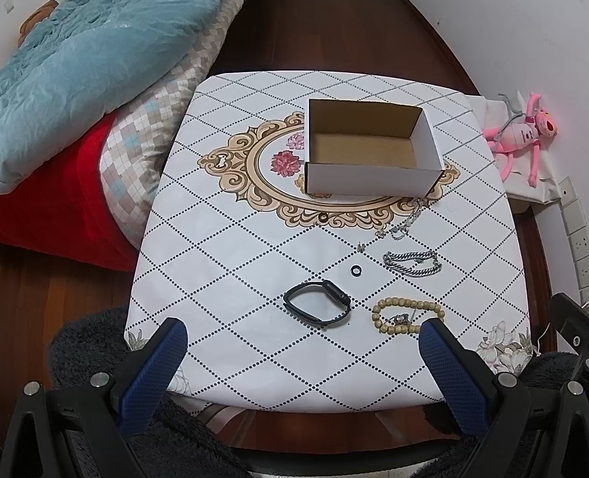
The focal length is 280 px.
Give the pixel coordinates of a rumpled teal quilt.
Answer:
(83, 63)

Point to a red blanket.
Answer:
(37, 210)

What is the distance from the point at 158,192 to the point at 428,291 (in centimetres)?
40.9

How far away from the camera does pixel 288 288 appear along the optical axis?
33.6 centimetres

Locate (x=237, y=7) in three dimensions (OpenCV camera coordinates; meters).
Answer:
(-0.208, -0.826, 0.738)

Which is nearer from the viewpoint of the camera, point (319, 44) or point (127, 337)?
point (127, 337)

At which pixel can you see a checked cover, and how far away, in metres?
[146, 141], 0.427 metres

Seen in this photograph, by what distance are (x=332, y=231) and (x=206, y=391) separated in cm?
25.6

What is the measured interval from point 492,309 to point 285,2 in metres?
2.183

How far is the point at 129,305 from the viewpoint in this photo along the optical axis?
329mm

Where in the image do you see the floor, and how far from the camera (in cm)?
(322, 35), 127.6 cm

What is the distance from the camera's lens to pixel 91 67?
323 mm

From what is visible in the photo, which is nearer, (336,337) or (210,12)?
(336,337)

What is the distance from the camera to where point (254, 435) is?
2.018 ft

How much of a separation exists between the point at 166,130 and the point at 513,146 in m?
0.999

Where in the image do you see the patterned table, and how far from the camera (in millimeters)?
[252,361], 305 millimeters

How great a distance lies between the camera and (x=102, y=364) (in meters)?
0.244

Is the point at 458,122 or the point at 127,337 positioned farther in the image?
the point at 458,122

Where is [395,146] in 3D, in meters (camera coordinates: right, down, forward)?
(0.159, -0.147, 0.410)

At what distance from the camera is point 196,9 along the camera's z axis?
45.6cm

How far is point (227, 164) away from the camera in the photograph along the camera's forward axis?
0.406 m

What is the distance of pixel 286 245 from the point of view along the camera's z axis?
14.02 inches
